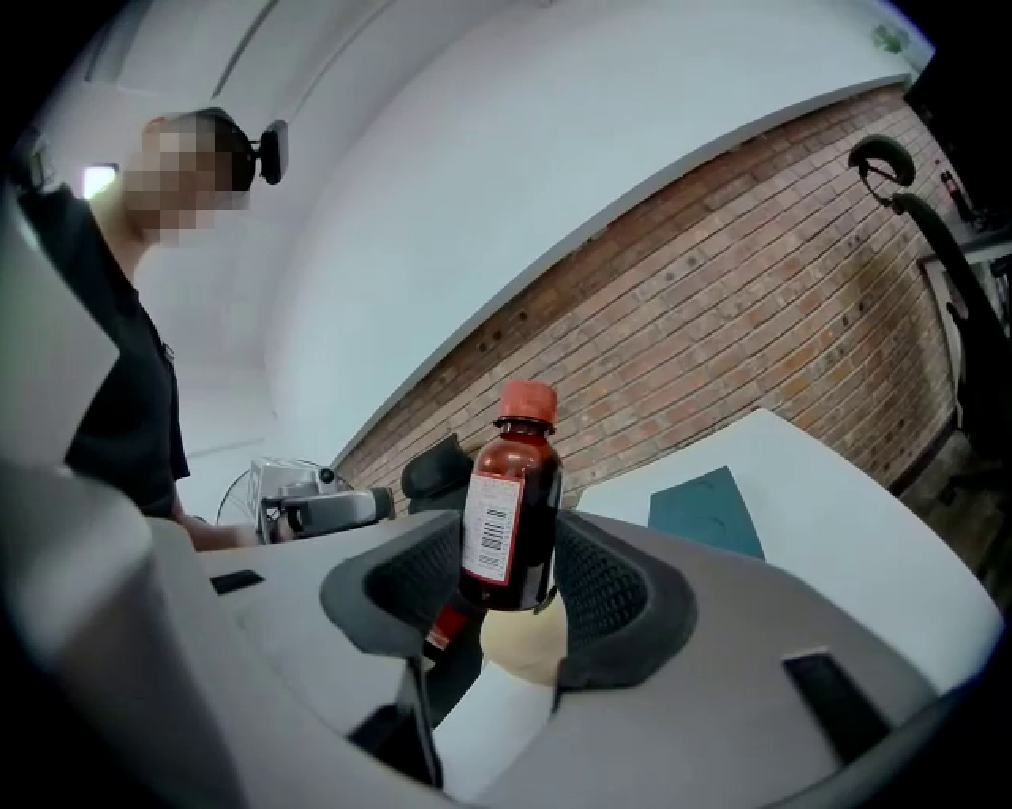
Measured from the camera, the small bottle is 9cm away.
Width-wise, the small bottle comes in at 4cm.
The Euclidean distance from the small bottle @ (514, 476) to the box @ (707, 514) measures 36cm.
